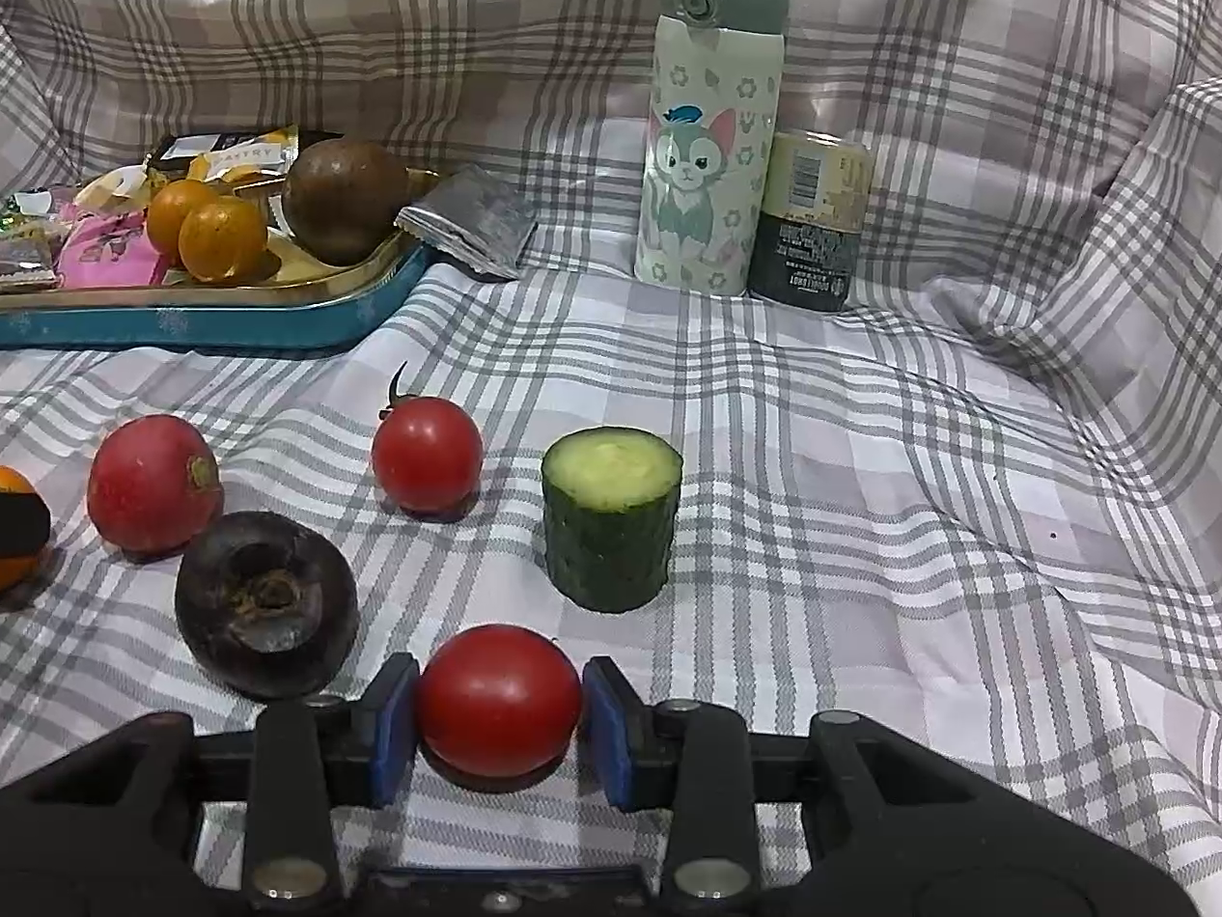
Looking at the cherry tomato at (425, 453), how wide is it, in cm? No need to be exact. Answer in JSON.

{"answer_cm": 3}

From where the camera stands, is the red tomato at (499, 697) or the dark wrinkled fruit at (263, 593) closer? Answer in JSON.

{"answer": "red tomato"}

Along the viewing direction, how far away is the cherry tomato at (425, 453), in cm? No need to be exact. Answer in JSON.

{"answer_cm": 21}

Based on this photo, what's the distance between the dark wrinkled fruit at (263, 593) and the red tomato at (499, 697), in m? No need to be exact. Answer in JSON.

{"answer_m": 0.07}

